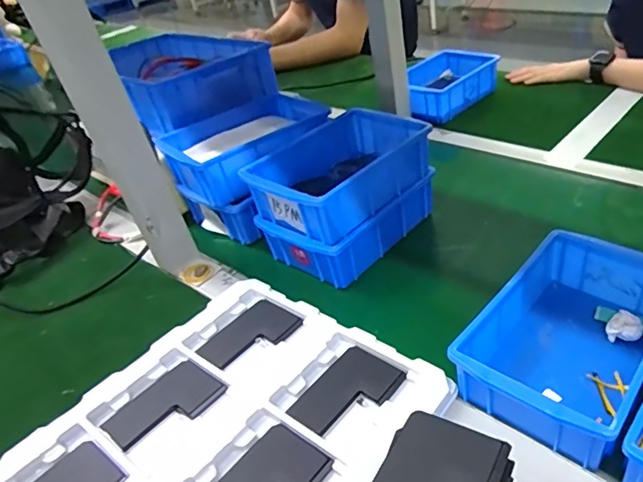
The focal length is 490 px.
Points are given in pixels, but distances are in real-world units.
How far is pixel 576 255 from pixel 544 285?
1.81 inches

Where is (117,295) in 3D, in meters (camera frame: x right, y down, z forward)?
(-0.244, 0.069, 0.646)

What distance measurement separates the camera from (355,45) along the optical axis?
1.28m

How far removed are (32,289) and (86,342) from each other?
0.16 meters

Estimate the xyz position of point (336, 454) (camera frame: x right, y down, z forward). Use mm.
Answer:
(13, 169, 386)

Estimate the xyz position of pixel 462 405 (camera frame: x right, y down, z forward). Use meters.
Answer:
(0.121, 0.141, 0.403)

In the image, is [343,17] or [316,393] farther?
[343,17]

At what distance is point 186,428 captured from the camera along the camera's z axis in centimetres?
44.0

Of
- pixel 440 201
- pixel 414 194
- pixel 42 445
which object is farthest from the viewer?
pixel 440 201

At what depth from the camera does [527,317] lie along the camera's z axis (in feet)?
1.55

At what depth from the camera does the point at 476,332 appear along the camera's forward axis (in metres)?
0.40

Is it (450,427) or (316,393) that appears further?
(316,393)

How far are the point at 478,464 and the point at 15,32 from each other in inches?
96.03

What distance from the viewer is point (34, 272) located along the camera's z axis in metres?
0.71

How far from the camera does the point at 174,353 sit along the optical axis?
1.698 ft

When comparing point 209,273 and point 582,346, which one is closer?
point 582,346

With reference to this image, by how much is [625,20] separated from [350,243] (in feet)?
3.06

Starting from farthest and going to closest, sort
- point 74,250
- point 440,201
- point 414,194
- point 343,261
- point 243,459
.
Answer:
point 74,250
point 440,201
point 414,194
point 343,261
point 243,459

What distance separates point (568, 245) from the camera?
0.47 meters

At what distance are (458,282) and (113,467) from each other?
0.38 meters

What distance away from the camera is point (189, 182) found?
69.3 centimetres

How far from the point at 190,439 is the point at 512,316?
12.05 inches

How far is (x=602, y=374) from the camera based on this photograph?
39.6 centimetres
